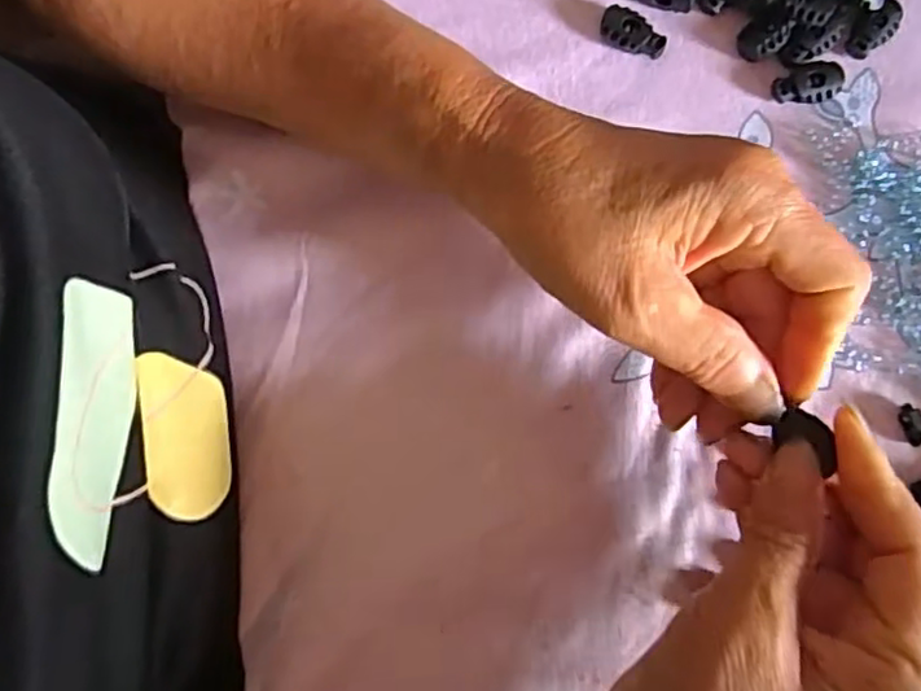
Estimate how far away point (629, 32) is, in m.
0.32
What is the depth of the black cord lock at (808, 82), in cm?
32.4
